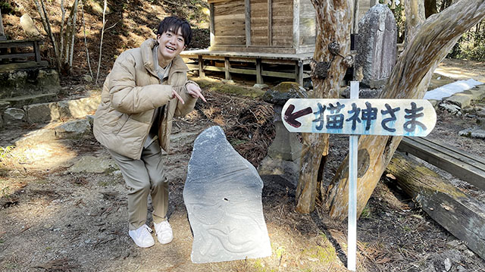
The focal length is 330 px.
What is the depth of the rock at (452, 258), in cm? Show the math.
Edges: (440, 259), (461, 259)
True size ≈ 17.9 cm
Size in pixels = 461 − 440 = 21 px
Depth = focal length × true size / size in pixels = 330 × 17.9 / 21 = 281.3 cm
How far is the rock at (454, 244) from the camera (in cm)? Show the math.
Edges: (448, 246), (461, 241)
True size ≈ 12.4 cm
Size in pixels = √((461 − 448)² + (246 − 241)²) = 14 px
Depth = focal length × true size / size in pixels = 330 × 12.4 / 14 = 292.3 cm
